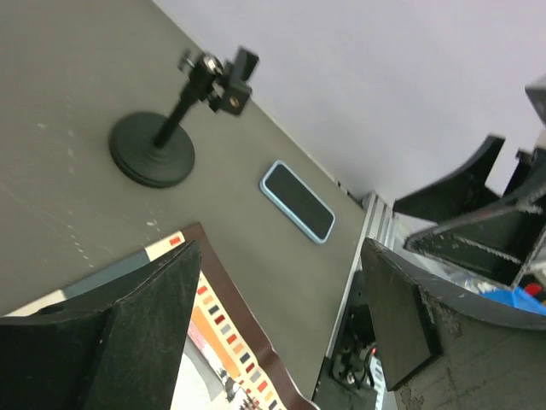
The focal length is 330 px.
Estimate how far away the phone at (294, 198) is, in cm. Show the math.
True span ≈ 15.4 cm
Endpoints: (268, 172), (329, 233)
Span in pixels = √((329 − 268)² + (233 − 172)²) = 86 px
Depth = focal length × true span / span in pixels = 330 × 15.4 / 86 = 59.1 cm
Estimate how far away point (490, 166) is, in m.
0.324
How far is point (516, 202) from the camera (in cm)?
23.0
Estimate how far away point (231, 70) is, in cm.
31.6
